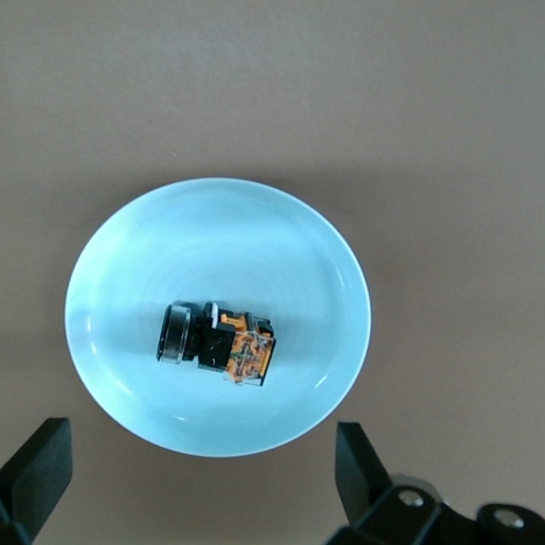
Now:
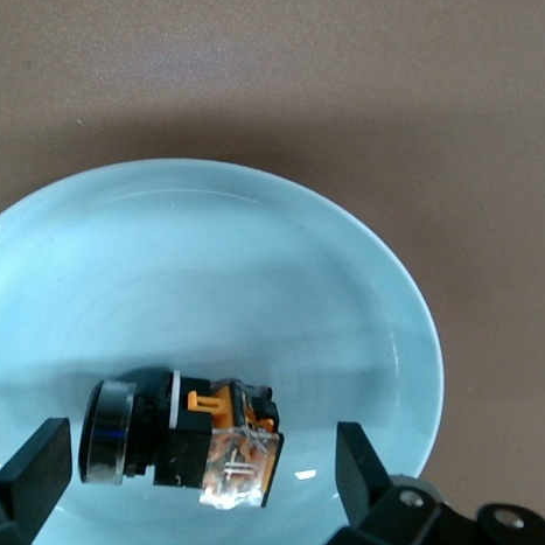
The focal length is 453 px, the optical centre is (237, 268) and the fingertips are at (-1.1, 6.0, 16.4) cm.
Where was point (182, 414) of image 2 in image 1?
[219, 323]
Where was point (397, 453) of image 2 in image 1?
[342, 365]
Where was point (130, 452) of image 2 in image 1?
[187, 343]
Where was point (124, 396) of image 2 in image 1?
[184, 314]
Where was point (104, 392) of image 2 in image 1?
[173, 311]
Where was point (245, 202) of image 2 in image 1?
[262, 205]
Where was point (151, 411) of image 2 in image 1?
[200, 322]
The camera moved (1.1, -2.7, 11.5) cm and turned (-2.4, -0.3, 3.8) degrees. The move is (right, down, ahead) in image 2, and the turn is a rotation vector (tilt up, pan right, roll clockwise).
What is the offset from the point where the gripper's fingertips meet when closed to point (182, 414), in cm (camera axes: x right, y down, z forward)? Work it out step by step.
Same point in image 1: (219, 323)
Lens distortion: small
With the camera's turn undone = (219, 323) rotated by (2.4, 0.3, -3.8) degrees = (224, 305)
Parallax in y = 305 - 414 = -109 px
Pixels from centre = 305 - 268 = 37 px
Depth = (focal length * move down - pixels from centre * move ahead) / parallax = (453 * (-2.7) - 37 * 11.5) / (-109) = (-1223.1 - 425.5) / (-109) = -1648.6 / (-109) = 15.1 cm
Right of the camera = (x - centre x) * depth / focal length = (182 - 237) * 15.1 / 453 = -1.8 cm
Down from the camera = (y - centre y) * depth / focal length = (414 - 268) * 15.1 / 453 = 4.9 cm
From the fingertips = (right, down, depth) - fingertips = (-1.8, 4.9, 15.1) - (-1.1, 6.0, 16.4) = (-0.7, -1.1, -1.3) cm
Is that point where the fingertips would close? maybe
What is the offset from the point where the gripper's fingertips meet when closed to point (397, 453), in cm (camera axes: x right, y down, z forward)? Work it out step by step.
Same point in image 1: (342, 365)
Lens distortion: small
With the camera's turn undone = (342, 365) rotated by (2.4, 0.3, -3.8) degrees = (349, 338)
Parallax in y = 338 - 453 = -115 px
Pixels from centre = 338 - 268 = 70 px
Depth = (focal length * move down - pixels from centre * move ahead) / parallax = (453 * (-2.7) - 70 * 11.5) / (-115) = (-1223.1 - 805) / (-115) = -2028.1 / (-115) = 17.6 cm
Right of the camera = (x - centre x) * depth / focal length = (397 - 237) * 17.6 / 453 = 6.2 cm
Down from the camera = (y - centre y) * depth / focal length = (453 - 268) * 17.6 / 453 = 7.2 cm
From the fingertips = (right, down, depth) - fingertips = (6.2, 7.2, 17.6) - (-1.1, 6.0, 16.4) = (7.3, 1.2, 1.2) cm
Is that point where the fingertips would close? no
